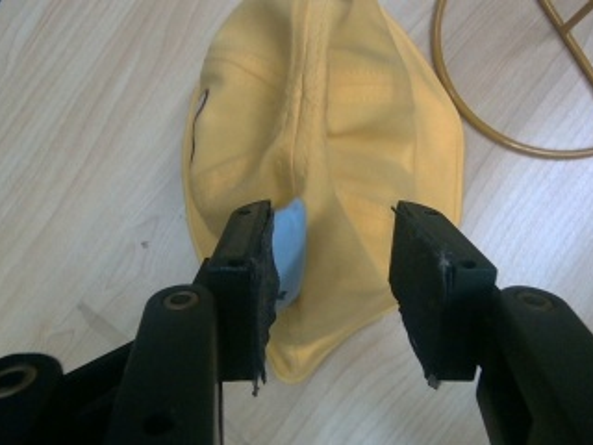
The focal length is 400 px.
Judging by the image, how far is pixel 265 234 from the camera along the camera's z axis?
3.75 inches

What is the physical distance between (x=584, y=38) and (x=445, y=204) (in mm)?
140

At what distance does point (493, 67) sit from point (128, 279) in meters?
0.279

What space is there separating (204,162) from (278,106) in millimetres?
41

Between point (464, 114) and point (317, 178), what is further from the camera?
point (464, 114)

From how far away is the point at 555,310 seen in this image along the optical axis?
6.7 cm

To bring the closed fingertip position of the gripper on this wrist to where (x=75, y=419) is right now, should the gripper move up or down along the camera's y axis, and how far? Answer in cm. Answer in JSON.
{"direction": "down", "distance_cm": 2.2}

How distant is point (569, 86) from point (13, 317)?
15.94 inches

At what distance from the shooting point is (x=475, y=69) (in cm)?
25.7

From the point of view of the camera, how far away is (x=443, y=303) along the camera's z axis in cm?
7.6

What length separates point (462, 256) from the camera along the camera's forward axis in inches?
3.08

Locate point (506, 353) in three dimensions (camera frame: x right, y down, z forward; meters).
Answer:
(0.034, 0.021, 0.065)

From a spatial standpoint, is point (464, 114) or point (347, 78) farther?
point (464, 114)

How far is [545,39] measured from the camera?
25.3cm

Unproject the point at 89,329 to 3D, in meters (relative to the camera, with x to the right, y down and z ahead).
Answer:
(-0.144, 0.074, 0.278)

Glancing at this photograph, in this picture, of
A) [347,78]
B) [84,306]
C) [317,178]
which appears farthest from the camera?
[84,306]

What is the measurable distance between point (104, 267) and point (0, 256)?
0.264 ft

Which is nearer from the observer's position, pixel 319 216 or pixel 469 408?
pixel 319 216

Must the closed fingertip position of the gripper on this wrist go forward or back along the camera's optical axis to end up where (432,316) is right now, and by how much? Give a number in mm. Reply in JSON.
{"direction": "back", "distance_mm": 32}

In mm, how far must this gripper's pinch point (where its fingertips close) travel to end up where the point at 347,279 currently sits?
57

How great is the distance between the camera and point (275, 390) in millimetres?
263

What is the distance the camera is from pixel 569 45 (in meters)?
0.250

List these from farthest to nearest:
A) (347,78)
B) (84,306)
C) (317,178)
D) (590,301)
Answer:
(84,306), (590,301), (347,78), (317,178)

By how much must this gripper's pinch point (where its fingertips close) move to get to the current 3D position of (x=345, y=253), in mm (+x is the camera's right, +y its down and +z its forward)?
(10, 4, 45)

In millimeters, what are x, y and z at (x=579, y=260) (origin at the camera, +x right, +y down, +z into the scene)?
(173, 23, 245)

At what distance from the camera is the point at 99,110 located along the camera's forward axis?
28.5 centimetres

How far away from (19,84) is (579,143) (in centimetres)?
38.5
